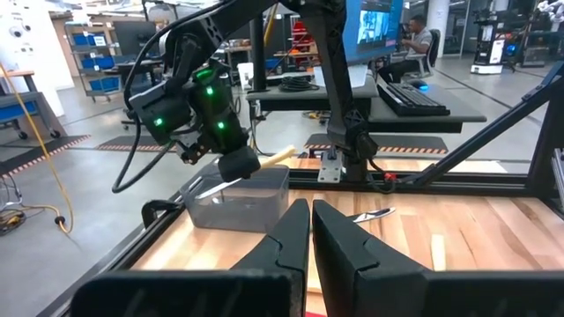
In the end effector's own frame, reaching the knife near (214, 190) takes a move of 142 mm left, 178 mm down and 385 mm forward.
